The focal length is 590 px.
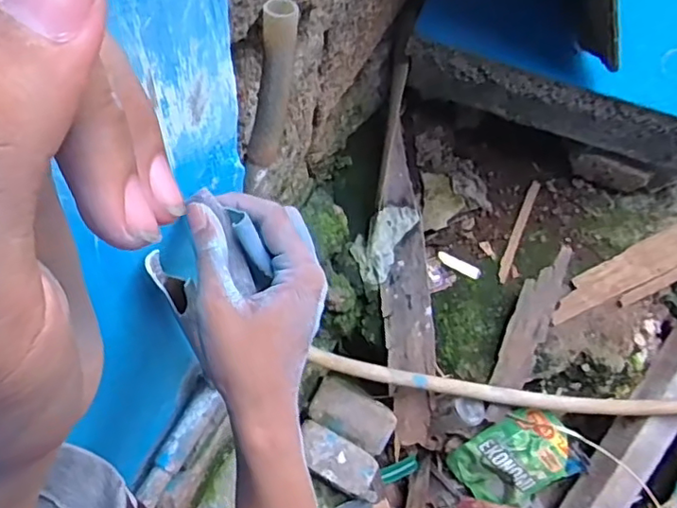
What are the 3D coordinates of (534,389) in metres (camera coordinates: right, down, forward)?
(0.238, 0.170, 0.764)

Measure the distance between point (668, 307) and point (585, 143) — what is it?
0.795 ft

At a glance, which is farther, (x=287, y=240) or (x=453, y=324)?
(x=453, y=324)

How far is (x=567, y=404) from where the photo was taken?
742 mm

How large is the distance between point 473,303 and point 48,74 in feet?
2.373

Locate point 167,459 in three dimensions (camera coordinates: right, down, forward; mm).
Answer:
(-172, 207, 558)

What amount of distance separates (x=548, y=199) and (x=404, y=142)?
0.666ft

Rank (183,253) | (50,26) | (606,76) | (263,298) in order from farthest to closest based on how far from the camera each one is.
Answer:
(606,76) → (183,253) → (263,298) → (50,26)

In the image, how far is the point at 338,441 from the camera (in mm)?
695

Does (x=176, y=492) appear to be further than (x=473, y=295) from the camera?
No

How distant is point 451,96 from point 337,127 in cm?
14.9

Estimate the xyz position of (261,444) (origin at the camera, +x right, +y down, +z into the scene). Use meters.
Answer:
(-0.042, 0.103, 0.309)

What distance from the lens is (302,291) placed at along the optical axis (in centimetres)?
32.2

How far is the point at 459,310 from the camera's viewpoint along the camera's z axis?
2.507 feet

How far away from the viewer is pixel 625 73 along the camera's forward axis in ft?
2.342

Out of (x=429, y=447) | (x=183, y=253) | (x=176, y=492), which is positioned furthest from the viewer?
(x=429, y=447)

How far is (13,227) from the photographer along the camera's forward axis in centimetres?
8.1

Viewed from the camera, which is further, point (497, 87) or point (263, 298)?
point (497, 87)

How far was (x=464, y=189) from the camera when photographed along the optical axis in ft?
2.651

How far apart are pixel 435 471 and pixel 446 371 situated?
16.0cm

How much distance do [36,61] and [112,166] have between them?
0.025 m

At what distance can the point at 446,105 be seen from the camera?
81.7 cm

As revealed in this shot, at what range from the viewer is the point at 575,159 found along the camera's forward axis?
80.3cm
